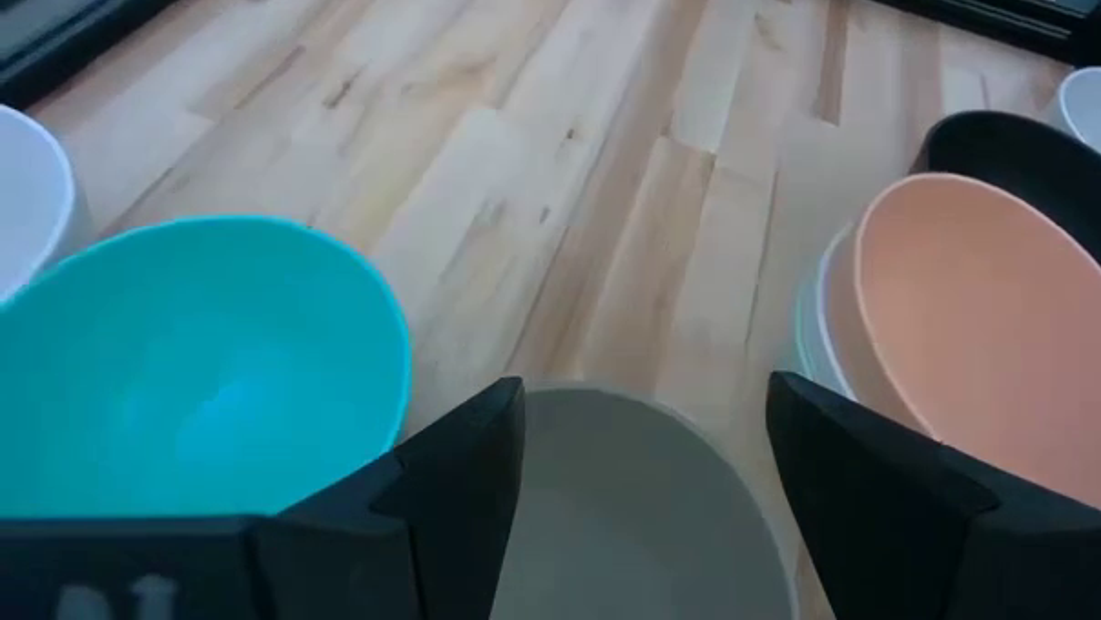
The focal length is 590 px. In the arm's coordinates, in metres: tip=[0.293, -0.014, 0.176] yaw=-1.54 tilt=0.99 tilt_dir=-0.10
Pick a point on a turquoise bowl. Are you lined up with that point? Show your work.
Turquoise bowl: at (205, 343)
Where the gripper would land if lowered vertically: (535, 581)
Gap right in the picture: about -0.154 m
Gap up in the picture: about 0.088 m
Picture right, in the arm's axes = (cos(yaw), sin(yaw)) = (cos(-1.54), sin(-1.54)) = (0.031, -1.000)
Picture up, in the arm's axes = (-sin(yaw), cos(yaw)) = (1.000, 0.031)
Move = gap right * picture right + gap up * picture up = -0.154 * (0.031, -1.000) + 0.088 * (1.000, 0.031) = (0.083, 0.157) m
Target = tip + move = (0.293, -0.014) + (0.083, 0.157) = (0.376, 0.143) m
Distance to move = sqrt(0.083^2 + 0.157^2) = 0.178 m
Lined up (within 0.02 m)? 0.178 >= 0.02, so no
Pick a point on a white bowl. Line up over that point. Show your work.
White bowl: at (42, 203)
Where the gripper would land if lowered vertically: (535, 581)
Gap right in the picture: about -0.237 m
Gap up in the picture: about 0.143 m
Picture right, in the arm's axes = (cos(yaw), sin(yaw)) = (cos(-1.54), sin(-1.54)) = (0.031, -1.000)
Picture up, in the arm's axes = (-sin(yaw), cos(yaw)) = (1.000, 0.031)
Move = gap right * picture right + gap up * picture up = -0.237 * (0.031, -1.000) + 0.143 * (1.000, 0.031) = (0.136, 0.241) m
Target = tip + move = (0.293, -0.014) + (0.136, 0.241) = (0.429, 0.227) m
Distance to move = sqrt(0.136^2 + 0.241^2) = 0.277 m
Lined up before the move (within 0.02 m)? 0.277 >= 0.02, so no
